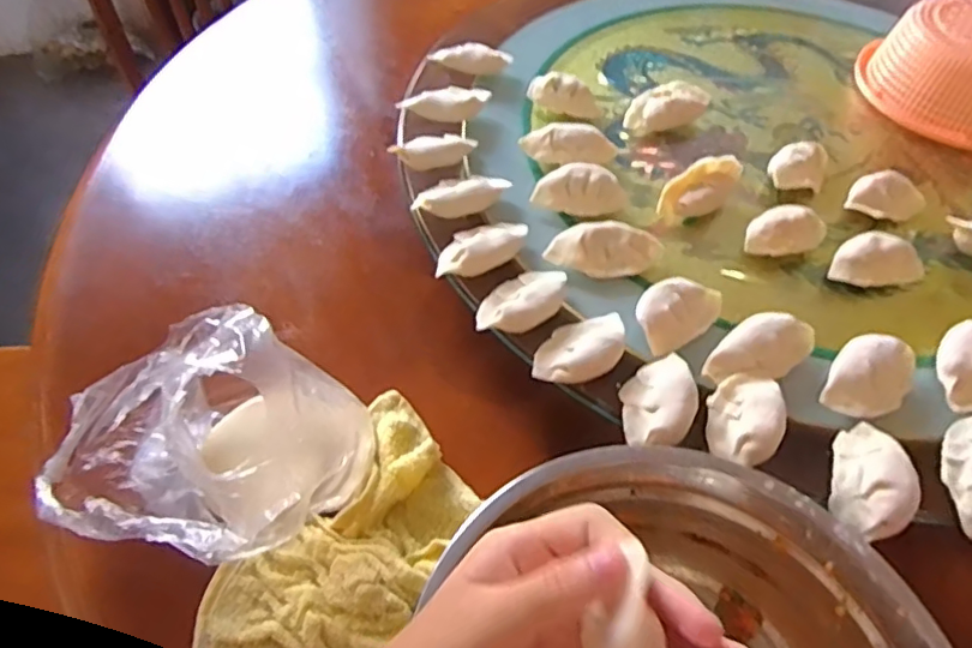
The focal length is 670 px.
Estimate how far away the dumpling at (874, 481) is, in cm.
36.8
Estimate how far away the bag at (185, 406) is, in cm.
36.6
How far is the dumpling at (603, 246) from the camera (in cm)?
46.9
